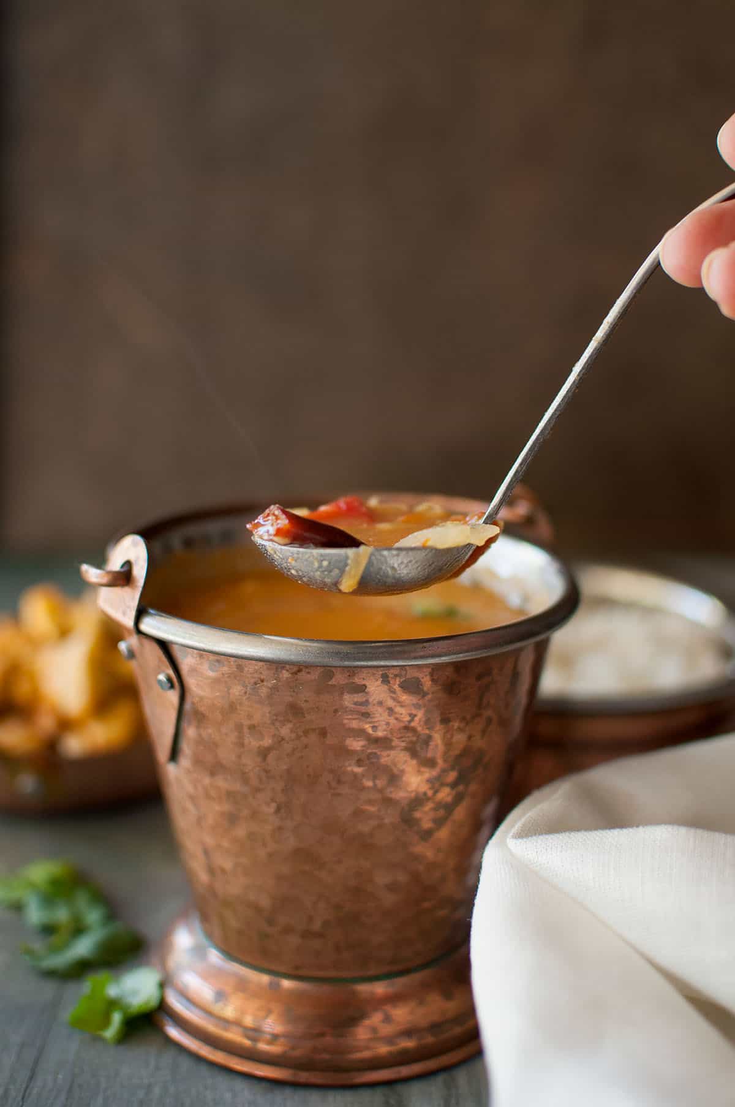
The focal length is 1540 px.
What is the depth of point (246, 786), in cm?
38.8
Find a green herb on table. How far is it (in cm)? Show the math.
Position in the image: (116, 1002)
Opposite edges: (70, 1025), (160, 979)
Size in pixels = √((160 - 70)² + (1025 - 979)²) = 101 px
Real size ≈ 2.7 cm
Distance from the camera = focal length × real size / size in pixels = 1540 × 2.7 / 101 = 41.2 cm
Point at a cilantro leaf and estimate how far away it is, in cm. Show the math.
Position in the image: (86, 950)
Opposite edges: (30, 963), (139, 938)
Size in pixels = √((139 - 30)² + (963 - 938)²) = 112 px
Real size ≈ 3.2 cm
Distance from the camera = focal length × real size / size in pixels = 1540 × 3.2 / 112 = 44.0 cm
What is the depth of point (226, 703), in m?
0.381
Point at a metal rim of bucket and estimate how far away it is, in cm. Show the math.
Position in the image: (353, 649)
Opposite edges: (144, 602), (562, 622)
Size in pixels = √((562 - 144)² + (622 - 602)²) = 418 px
Real size ≈ 10.1 cm
Distance from the camera = focal length × real size / size in pixels = 1540 × 10.1 / 418 = 37.2 cm
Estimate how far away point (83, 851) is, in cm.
50.8
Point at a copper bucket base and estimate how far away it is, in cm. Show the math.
Position in the image: (313, 1016)
Opposite edges: (165, 998), (477, 1034)
Size in pixels = √((477 - 165)² + (1034 - 998)²) = 314 px
Real size ≈ 8.3 cm
Distance from the camera = focal length × real size / size in pixels = 1540 × 8.3 / 314 = 40.7 cm
